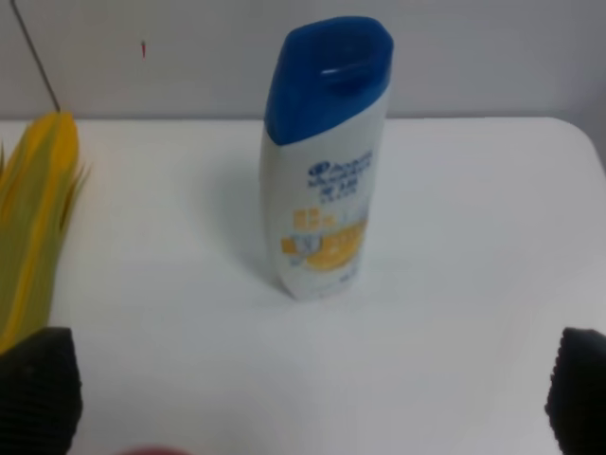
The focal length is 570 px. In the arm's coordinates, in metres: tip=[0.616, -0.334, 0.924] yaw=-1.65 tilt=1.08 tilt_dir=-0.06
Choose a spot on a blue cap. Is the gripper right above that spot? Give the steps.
Blue cap: at (333, 66)
Where the gripper would land: below the picture
Error right in the picture ≈ 0.009 m
Error up in the picture ≈ 0.132 m
Picture right, in the arm's axes = (cos(yaw), sin(yaw)) = (cos(-1.65), sin(-1.65)) = (-0.079, -0.997)
Picture up, in the arm's axes = (-sin(yaw), cos(yaw)) = (0.997, -0.079)
Move = error right × picture right + error up × picture up = 0.009 × (-0.079, -0.997) + 0.132 × (0.997, -0.079) = (0.131, -0.019) m
New position = tip + move = (0.616, -0.334) + (0.131, -0.019) = (0.747, -0.353) m
Distance to move = √(0.131² + (-0.019)²) = 0.132 m
Lined up (within 0.02 m)? 0.132 ≥ 0.02, so no
